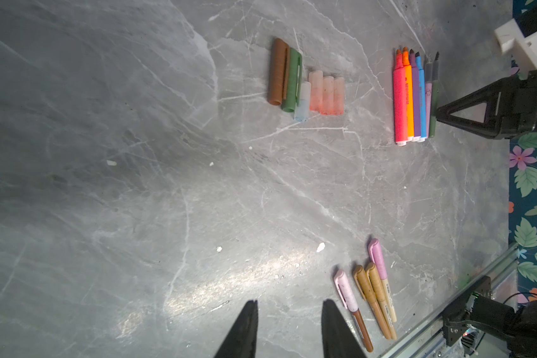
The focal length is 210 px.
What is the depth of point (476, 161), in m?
0.461
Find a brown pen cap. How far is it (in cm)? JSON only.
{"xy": [281, 52], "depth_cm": 20.7}
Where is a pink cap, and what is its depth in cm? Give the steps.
Pixel: (340, 280)
Opposite edges: (337, 271), (353, 312)
Size in the image = sqrt((353 - 337)^2 + (312 - 271)^2) = 44 px
Physical size: about 6.0 cm
Depth = focal length * physical size / size in the image = 210 * 6.0 / 44 = 28.6 cm
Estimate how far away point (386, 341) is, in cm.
33.8
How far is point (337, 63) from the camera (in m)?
0.256
